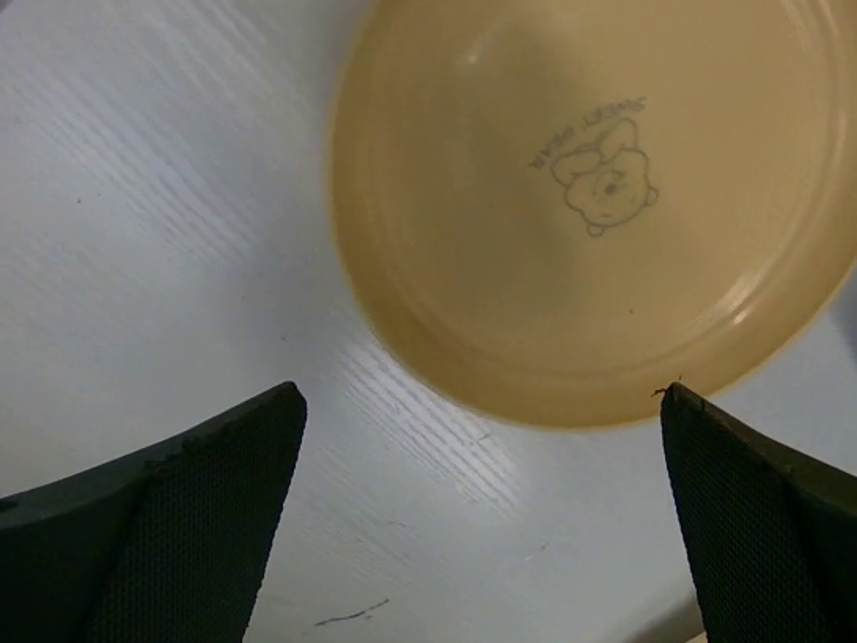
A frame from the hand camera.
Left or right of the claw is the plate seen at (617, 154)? right
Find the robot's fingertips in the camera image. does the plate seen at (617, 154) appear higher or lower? higher
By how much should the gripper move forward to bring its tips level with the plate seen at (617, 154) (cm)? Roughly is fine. about 10 centimeters
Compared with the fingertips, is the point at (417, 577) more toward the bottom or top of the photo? bottom
